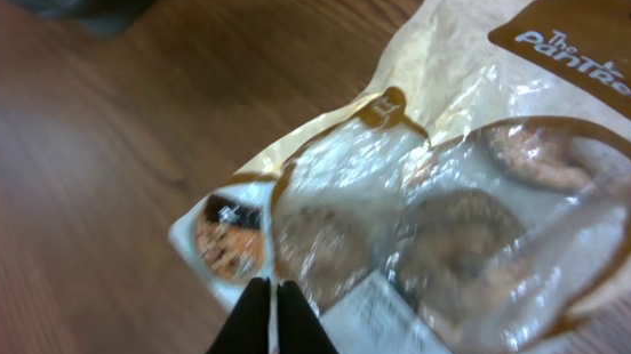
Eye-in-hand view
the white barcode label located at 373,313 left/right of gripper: Right
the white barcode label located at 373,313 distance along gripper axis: 3 centimetres
